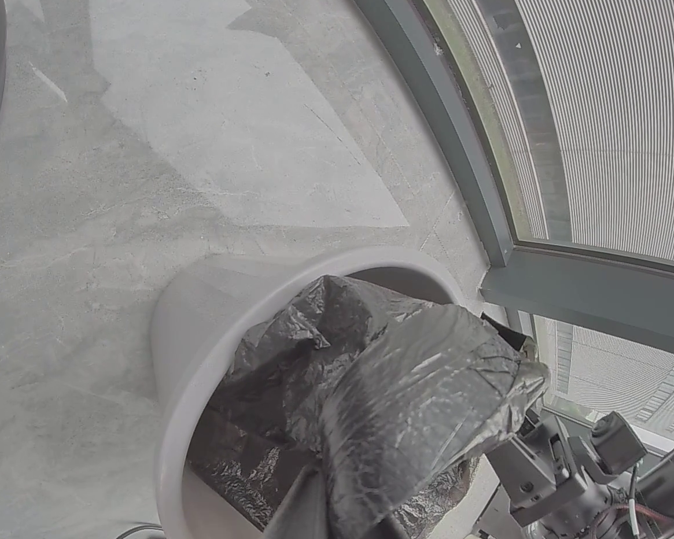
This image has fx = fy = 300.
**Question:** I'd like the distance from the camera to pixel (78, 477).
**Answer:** Approx. 8.9 inches

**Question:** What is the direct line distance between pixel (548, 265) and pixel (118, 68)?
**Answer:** Approx. 33.1 inches

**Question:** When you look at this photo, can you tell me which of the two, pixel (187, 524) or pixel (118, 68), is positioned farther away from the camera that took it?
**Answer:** Pixel (118, 68)

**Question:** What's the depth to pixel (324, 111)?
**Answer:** Approx. 15.0 inches

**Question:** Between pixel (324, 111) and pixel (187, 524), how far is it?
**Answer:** Approx. 17.0 inches

